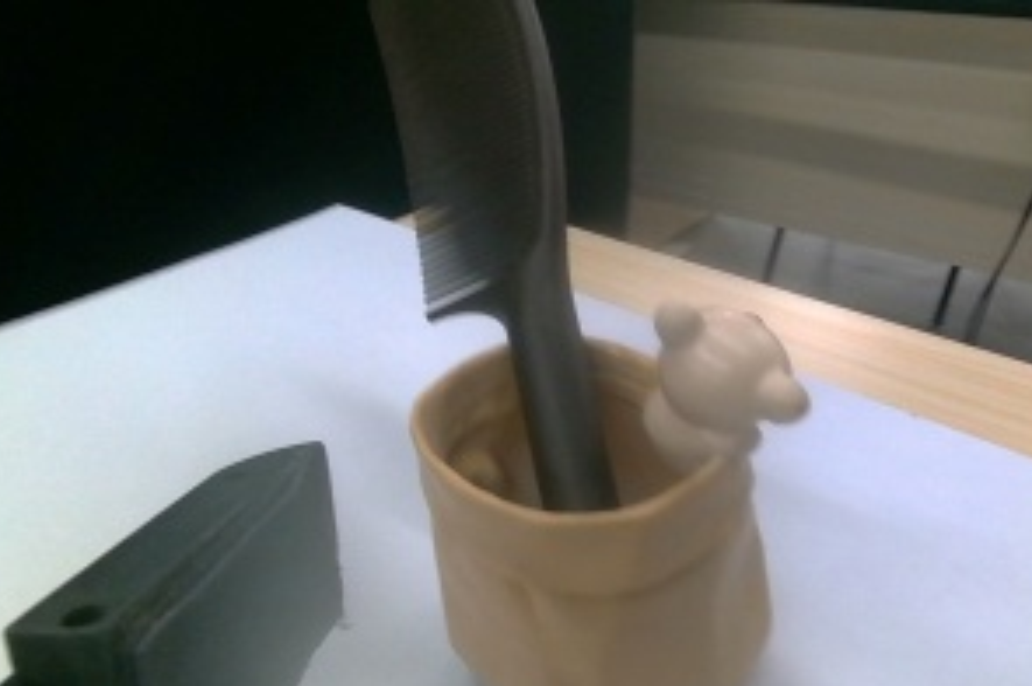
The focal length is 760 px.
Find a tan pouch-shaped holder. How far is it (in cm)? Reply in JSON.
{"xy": [606, 603], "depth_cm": 15.0}
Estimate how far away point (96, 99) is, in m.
0.666
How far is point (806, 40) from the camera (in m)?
1.333
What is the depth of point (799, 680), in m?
0.200
